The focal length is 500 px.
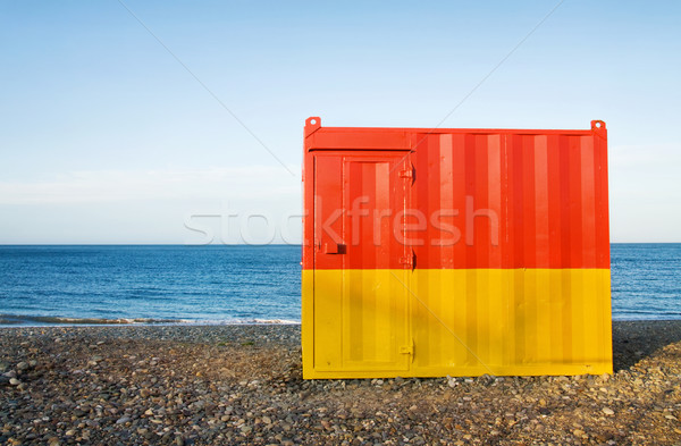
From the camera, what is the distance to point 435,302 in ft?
20.3

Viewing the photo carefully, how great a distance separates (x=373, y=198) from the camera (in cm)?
623

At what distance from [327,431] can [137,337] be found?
19.9 feet

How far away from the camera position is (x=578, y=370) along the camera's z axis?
6301 millimetres

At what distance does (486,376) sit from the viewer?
6164 millimetres

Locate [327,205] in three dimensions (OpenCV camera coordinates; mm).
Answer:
(-161, -210, 6195)

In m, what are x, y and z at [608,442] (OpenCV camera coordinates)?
(2.29, 1.87, 4.29)

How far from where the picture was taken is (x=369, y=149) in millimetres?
6238

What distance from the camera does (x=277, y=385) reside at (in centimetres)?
607

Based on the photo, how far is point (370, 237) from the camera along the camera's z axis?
6.18 meters

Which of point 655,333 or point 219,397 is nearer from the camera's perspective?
point 219,397

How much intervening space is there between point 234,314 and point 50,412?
14.9m

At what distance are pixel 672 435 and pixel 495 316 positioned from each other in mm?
2196

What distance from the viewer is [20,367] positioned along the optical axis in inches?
254

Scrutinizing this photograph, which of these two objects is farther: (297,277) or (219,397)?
(297,277)

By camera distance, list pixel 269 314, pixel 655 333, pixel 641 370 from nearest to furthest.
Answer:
pixel 641 370 < pixel 655 333 < pixel 269 314

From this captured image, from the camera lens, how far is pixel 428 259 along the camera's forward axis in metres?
6.21

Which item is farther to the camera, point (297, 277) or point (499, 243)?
point (297, 277)

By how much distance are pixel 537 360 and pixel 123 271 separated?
4734 cm

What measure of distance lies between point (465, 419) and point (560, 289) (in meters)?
2.39

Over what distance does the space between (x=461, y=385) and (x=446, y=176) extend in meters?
2.53

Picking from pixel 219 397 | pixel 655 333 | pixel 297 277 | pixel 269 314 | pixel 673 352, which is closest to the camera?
pixel 219 397

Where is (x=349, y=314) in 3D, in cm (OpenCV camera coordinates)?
(10, 113, 615)
